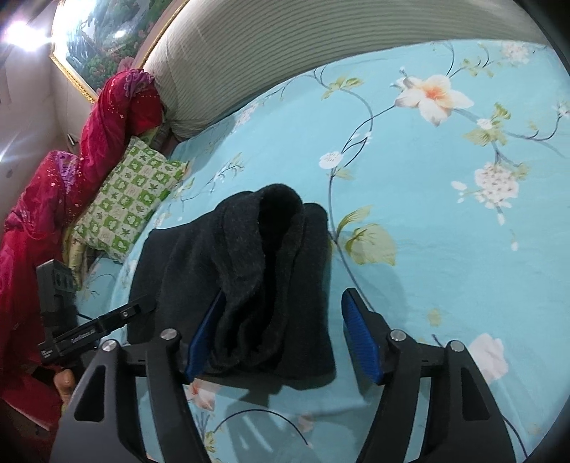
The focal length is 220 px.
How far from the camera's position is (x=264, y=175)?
0.298 meters

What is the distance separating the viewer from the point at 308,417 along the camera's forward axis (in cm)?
10.9

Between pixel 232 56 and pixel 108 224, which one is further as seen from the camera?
pixel 108 224

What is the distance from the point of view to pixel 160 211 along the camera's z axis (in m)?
0.483

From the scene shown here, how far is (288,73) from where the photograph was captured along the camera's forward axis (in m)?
0.374

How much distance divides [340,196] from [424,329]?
14.1cm

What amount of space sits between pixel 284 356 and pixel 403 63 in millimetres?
396

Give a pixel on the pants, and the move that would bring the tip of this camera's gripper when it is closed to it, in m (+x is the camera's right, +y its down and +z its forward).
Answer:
(249,256), offset (-0.018, -0.025, -0.022)

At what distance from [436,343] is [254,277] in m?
0.115

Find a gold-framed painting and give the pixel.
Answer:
(107,36)

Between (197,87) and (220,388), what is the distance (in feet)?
2.105

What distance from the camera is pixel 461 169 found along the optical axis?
0.463 ft

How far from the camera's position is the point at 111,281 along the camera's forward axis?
44.0 centimetres

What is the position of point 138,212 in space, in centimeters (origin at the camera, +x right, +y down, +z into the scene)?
(-38.4, -5.7, 48.5)

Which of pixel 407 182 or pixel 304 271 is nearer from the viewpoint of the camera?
pixel 304 271

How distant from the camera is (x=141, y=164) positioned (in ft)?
1.705

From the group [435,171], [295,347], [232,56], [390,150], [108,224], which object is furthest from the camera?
[108,224]

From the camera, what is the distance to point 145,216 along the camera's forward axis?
498 mm

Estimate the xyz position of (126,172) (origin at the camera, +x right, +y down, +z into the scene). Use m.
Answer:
(-0.454, -0.177, 0.495)
